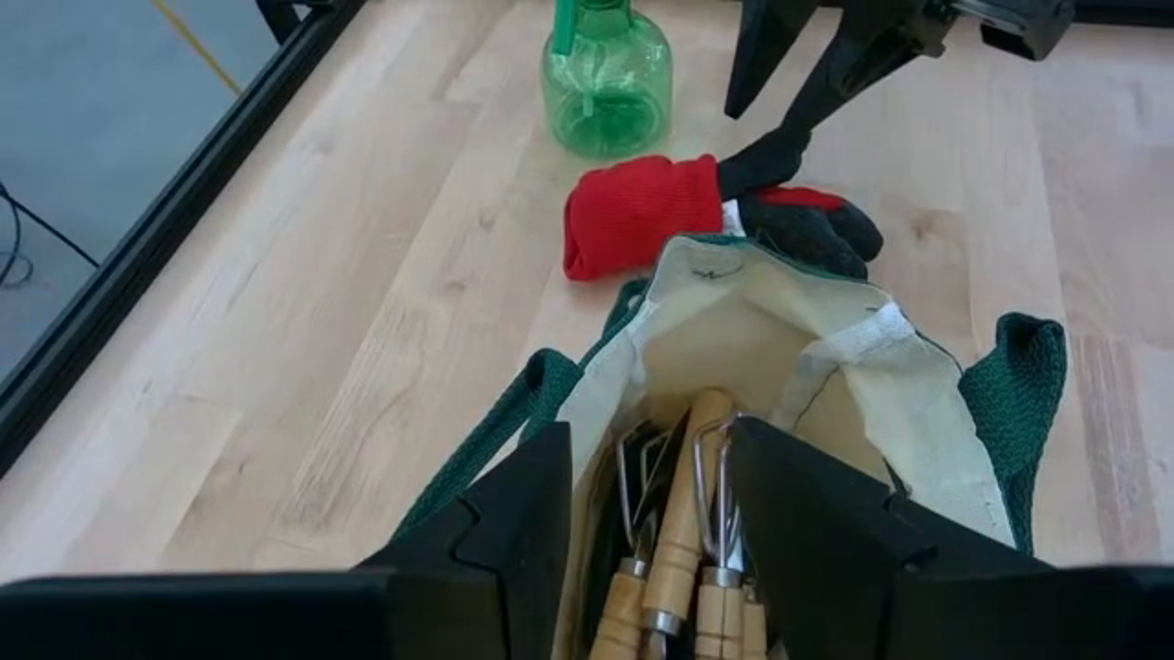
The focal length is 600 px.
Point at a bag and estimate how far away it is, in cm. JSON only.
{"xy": [747, 323], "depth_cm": 19.8}
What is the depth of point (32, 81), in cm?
203.5
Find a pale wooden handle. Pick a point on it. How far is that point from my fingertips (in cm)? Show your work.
Where the fingertips would meet: at (647, 439), depth ≈ 11.0 cm
Pale wooden handle: at (719, 598), depth ≈ 20.7 cm
Forward = object depth - fingertip depth = 20.7 - 11.0 = 9.7 cm
Right of the fingertips ≈ 3.5 cm
Down from the fingertips ≈ 7.3 cm
Total distance = √(forward² + right² + down²) = √(9.7² + 3.5² + 7.3²) = 12.6 cm
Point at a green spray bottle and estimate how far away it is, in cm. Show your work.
Location: (606, 54)
Opposite edges: (542, 78), (672, 78)
Apparent size = 672 - 542 = 130 px
Physical size ≈ 8.4 cm
Distance = focal length · physical size / apparent size = 600 · 8.4 / 130 = 38.8 cm
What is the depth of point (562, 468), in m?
0.09
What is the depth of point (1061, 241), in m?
0.34
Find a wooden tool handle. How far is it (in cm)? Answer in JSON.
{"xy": [679, 541], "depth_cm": 20.9}
